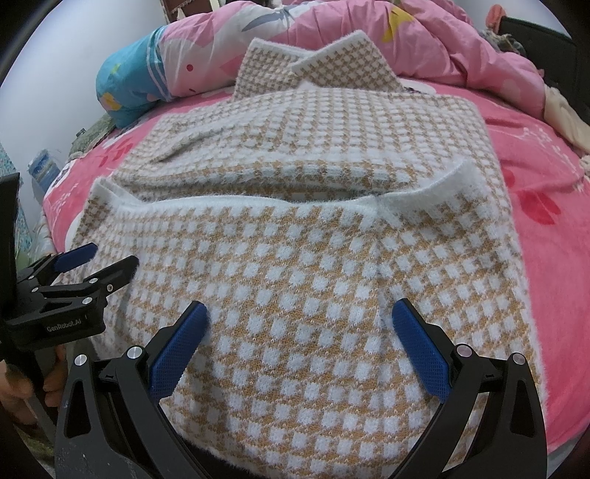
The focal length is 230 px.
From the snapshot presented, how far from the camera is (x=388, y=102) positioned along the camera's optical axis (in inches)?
7.26

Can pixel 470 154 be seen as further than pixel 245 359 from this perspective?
Yes

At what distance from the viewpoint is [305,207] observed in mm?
124

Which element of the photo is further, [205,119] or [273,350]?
[205,119]

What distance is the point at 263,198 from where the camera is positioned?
133 mm

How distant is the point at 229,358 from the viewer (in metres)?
0.10

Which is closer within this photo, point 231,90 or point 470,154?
point 470,154

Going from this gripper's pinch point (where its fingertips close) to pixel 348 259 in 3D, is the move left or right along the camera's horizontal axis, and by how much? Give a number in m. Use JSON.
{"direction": "right", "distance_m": 0.023}

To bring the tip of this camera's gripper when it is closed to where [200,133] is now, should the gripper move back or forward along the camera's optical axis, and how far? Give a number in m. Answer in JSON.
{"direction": "forward", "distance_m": 0.048}

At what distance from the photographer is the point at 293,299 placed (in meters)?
0.11

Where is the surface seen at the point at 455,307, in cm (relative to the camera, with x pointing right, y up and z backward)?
(7.8, -3.3, -9.2)

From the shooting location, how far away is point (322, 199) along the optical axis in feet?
0.42

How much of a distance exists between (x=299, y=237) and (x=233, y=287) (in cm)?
4.4

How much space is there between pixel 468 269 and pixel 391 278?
4.7 centimetres

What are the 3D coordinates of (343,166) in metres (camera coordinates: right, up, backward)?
(0.024, 0.043, -0.124)

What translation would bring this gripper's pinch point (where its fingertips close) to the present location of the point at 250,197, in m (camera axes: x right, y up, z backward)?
(-0.032, 0.064, -0.005)

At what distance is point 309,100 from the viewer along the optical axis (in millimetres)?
195

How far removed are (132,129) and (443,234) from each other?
786 mm

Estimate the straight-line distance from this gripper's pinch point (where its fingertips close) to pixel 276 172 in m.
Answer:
0.08

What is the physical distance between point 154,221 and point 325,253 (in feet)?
0.40

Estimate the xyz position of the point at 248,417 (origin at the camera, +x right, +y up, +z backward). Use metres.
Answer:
(-0.026, -0.085, -0.083)

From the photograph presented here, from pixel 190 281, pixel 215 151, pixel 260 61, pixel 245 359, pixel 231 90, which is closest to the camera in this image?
pixel 245 359

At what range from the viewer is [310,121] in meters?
0.17

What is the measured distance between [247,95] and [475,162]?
0.30 meters

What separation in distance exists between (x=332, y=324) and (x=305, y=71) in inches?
10.92

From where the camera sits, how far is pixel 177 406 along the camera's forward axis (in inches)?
3.39

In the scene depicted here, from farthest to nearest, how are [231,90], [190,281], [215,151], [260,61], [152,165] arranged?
[231,90]
[260,61]
[152,165]
[215,151]
[190,281]
